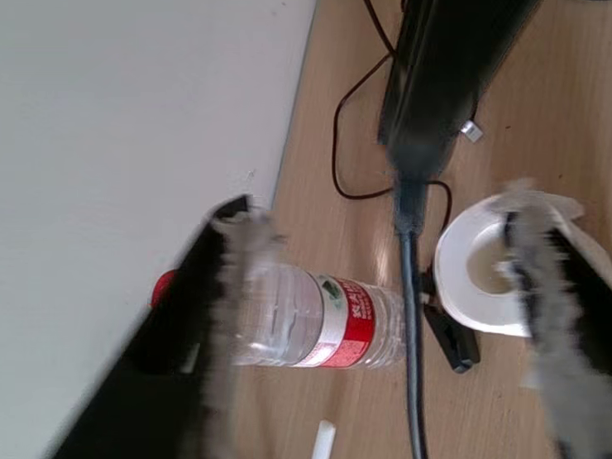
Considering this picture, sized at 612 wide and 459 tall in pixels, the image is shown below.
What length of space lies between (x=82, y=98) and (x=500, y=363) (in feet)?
1.241

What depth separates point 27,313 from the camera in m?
0.416

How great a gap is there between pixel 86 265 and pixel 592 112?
0.402 m

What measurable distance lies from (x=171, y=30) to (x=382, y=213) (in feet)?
0.815

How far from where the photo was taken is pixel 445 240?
0.313 meters

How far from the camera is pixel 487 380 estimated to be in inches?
14.76

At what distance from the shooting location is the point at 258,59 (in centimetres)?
55.2

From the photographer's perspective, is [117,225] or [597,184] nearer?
[597,184]

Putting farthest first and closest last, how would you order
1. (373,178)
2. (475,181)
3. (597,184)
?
(373,178) → (475,181) → (597,184)

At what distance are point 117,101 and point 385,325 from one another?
286 millimetres

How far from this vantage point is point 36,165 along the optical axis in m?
0.416

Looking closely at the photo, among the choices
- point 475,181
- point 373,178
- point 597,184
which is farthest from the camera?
point 373,178

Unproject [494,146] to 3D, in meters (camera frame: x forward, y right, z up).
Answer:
(0.410, 0.147, 0.064)

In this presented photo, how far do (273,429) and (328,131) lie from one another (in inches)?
11.52

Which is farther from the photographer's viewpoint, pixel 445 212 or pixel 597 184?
pixel 445 212

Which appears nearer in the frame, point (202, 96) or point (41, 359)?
point (41, 359)

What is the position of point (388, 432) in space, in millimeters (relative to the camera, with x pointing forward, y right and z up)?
(418, 65, -161)

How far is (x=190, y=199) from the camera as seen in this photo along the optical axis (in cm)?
50.8

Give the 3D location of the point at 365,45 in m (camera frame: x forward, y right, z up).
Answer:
(0.529, 0.059, 0.181)

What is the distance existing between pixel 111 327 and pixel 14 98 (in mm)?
194

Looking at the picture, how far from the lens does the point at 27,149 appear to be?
0.411 m

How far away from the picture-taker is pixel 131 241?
47.0 cm

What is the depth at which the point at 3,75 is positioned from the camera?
1.307ft
